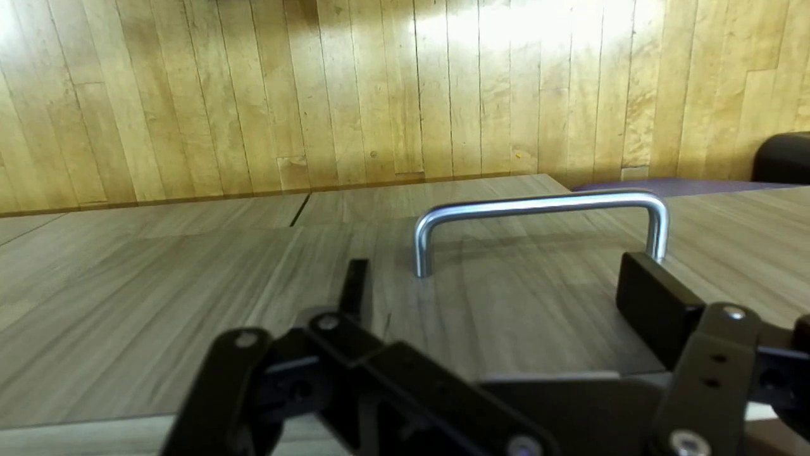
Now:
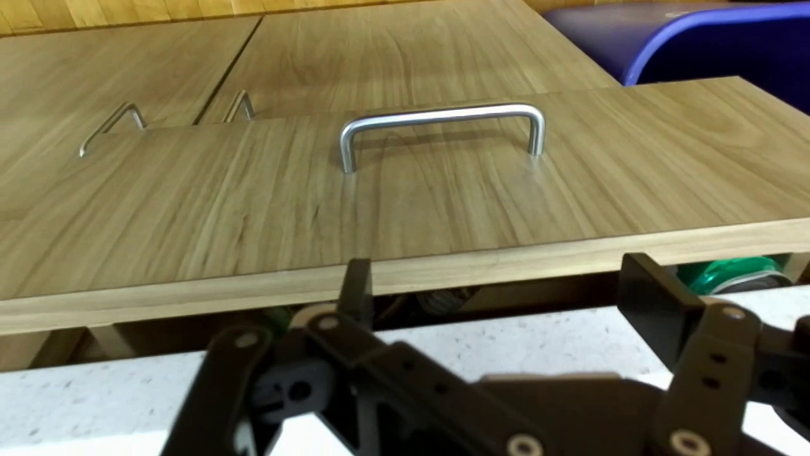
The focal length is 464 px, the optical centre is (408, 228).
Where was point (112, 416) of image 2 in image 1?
out of view
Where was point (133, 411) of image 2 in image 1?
out of view
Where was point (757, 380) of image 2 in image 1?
on the gripper
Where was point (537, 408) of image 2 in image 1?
on the gripper
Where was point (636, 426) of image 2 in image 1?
on the gripper
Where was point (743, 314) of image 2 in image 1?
on the gripper
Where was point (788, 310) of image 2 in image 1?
out of view
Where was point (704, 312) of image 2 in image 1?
on the gripper
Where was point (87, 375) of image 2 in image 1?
out of view
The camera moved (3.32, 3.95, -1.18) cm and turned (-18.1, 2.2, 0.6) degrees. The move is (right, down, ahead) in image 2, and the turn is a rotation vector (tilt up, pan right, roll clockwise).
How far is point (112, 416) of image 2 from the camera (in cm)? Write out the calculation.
Match in image 1: out of view, so can't triangulate
Estimated depth: about 17.8 cm
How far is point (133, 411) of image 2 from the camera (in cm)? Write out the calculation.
Match in image 1: out of view, so can't triangulate
Estimated depth: about 17.9 cm
